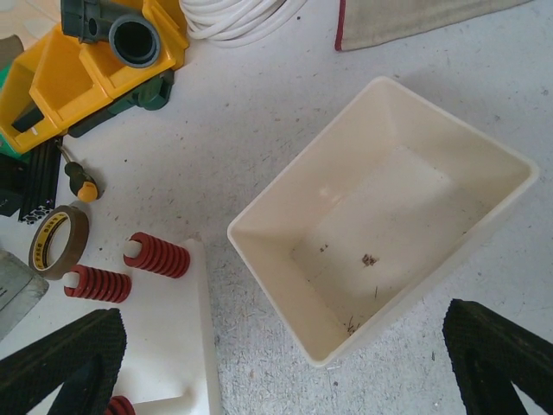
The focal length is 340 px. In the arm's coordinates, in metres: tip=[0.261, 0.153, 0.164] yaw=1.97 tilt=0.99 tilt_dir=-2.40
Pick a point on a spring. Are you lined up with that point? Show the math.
Spring: pixel (150, 254)
Spot straight below the gripper: (362, 339)
Offset right in the image ≈ -0.169 m
Offset up in the image ≈ 0.070 m
Image right, in the arm's axes = (cos(yaw), sin(yaw)) = (cos(1.97), sin(1.97)) = (-0.389, 0.921)
Image up, in the arm's axes = (-sin(yaw), cos(yaw)) = (-0.921, -0.389)
Move = offset right × image right + offset up × image up = -0.169 × (-0.389, 0.921) + 0.070 × (-0.921, -0.389) = (0.001, -0.183) m
Target = tip + move = (0.261, 0.153) + (0.001, -0.183) = (0.262, -0.030) m
Length of the move = √(0.001² + (-0.183)²) = 0.183 m
Lined up (within 0.02 m)? 0.183 ≥ 0.02, so no
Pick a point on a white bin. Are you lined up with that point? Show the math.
White bin: pixel (398, 190)
Spot straight below the gripper: (362, 339)
Offset right in the image ≈ 0.021 m
Offset up in the image ≈ 0.107 m
Image right, in the arm's axes = (cos(yaw), sin(yaw)) = (cos(1.97), sin(1.97)) = (-0.389, 0.921)
Image up, in the arm's axes = (-sin(yaw), cos(yaw)) = (-0.921, -0.389)
Move = offset right × image right + offset up × image up = 0.021 × (-0.389, 0.921) + 0.107 × (-0.921, -0.389) = (-0.107, -0.022) m
Target = tip + move = (0.261, 0.153) + (-0.107, -0.022) = (0.154, 0.131) m
Length of the move = √((-0.107)² + (-0.022)²) = 0.109 m
Lined up (within 0.02 m)? 0.109 ≥ 0.02, so no
